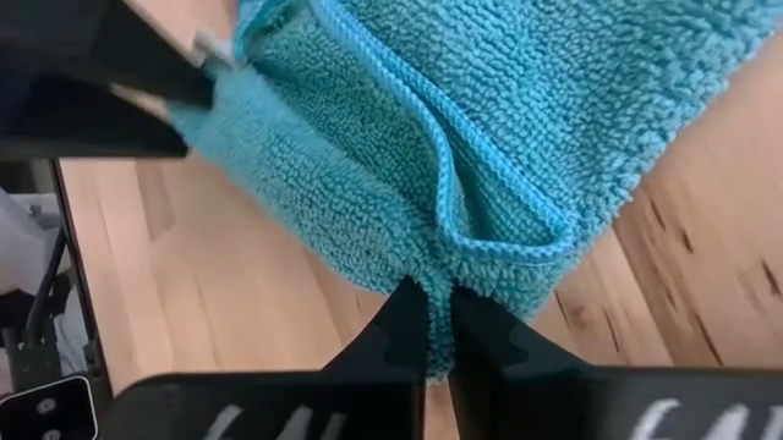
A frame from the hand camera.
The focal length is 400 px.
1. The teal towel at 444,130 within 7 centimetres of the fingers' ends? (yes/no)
Yes.
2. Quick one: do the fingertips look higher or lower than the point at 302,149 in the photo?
Lower.
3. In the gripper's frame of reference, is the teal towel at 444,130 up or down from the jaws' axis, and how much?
4.1 centimetres up.
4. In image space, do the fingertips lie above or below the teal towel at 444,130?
Below.
